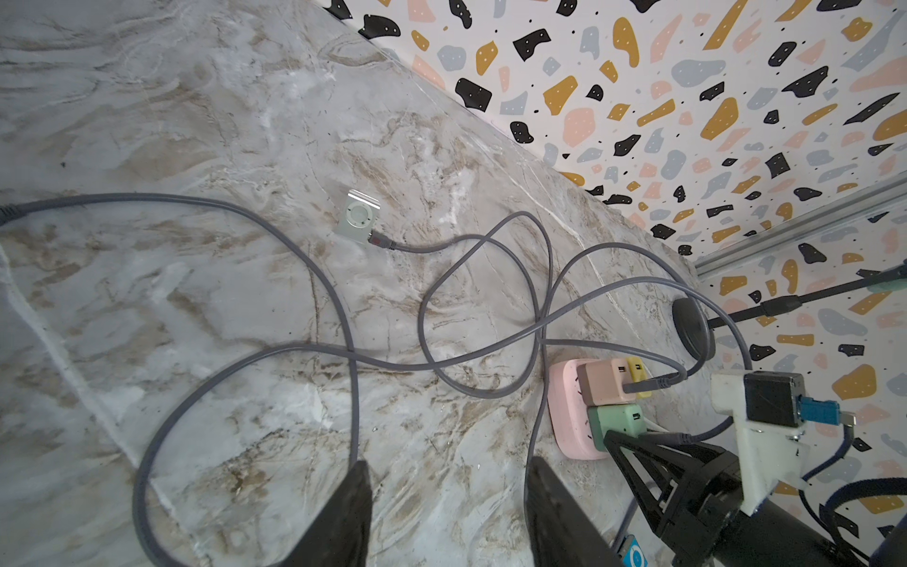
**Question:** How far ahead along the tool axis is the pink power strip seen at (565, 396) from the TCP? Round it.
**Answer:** 19 centimeters

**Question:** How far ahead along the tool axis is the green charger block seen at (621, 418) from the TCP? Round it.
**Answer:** 16 centimeters

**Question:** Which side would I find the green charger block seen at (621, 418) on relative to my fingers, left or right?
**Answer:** right

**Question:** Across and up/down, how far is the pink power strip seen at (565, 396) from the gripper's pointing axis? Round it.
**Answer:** right by 12 centimeters, down by 15 centimeters

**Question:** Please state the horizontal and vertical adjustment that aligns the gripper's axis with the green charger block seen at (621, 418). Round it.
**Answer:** right by 17 centimeters, down by 15 centimeters

